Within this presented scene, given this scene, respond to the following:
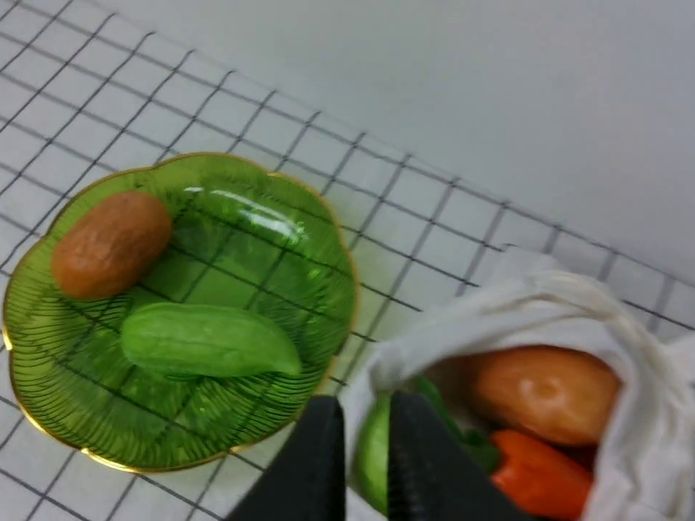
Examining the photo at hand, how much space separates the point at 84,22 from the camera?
682mm

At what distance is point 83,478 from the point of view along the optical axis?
446 mm

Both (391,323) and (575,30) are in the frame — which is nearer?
(575,30)

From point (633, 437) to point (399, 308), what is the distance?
0.192 m

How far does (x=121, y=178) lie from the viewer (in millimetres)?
526

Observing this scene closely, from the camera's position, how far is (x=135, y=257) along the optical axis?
478 millimetres

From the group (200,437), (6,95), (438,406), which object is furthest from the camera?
(6,95)

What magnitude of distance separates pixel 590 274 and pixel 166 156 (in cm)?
37.3

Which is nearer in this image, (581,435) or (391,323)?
(581,435)

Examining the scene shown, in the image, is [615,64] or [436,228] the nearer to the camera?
[615,64]

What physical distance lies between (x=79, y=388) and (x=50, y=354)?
0.109 ft

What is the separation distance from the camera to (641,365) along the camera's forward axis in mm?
366

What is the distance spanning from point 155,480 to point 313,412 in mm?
379

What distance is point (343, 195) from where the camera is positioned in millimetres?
555

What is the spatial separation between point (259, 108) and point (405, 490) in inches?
21.30

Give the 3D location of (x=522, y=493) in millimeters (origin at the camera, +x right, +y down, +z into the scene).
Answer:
(94, 125, 351)

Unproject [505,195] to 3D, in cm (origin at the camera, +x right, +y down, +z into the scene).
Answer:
(13.1, -5.4, 54.8)

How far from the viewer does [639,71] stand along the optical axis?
38.8 cm

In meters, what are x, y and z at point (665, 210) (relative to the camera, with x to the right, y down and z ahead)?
(0.225, -0.036, 0.468)

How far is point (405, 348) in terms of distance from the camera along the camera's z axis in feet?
1.197

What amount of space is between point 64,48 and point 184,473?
1.492ft

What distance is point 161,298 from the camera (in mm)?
509

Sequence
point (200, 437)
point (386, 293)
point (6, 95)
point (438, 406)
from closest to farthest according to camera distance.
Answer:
1. point (438, 406)
2. point (200, 437)
3. point (386, 293)
4. point (6, 95)
